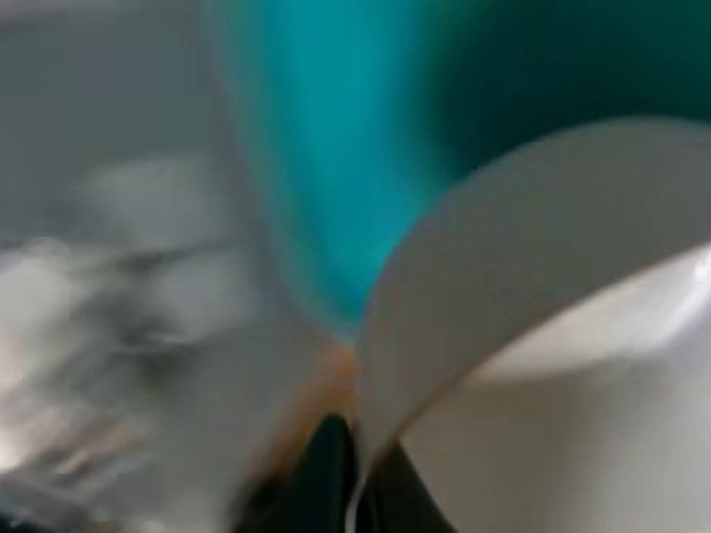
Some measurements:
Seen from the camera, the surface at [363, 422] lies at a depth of 8.3 centimetres.
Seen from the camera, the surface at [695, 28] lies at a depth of 12.0 centimetres.
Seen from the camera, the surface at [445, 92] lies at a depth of 15.1 centimetres.
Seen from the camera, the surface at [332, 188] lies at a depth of 16.5 centimetres.
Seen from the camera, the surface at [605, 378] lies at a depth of 13.4 centimetres.
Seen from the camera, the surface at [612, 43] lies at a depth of 12.8 centimetres.
